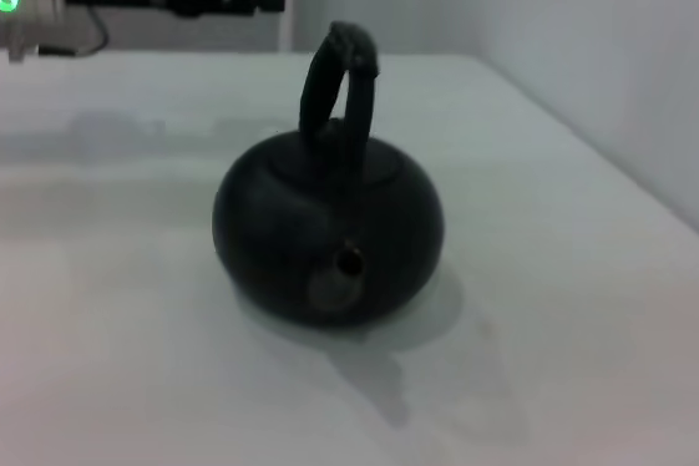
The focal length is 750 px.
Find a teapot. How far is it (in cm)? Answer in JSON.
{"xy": [330, 222], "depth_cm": 36.8}
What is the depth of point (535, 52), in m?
0.708
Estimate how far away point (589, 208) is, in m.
0.551
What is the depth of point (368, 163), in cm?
39.6
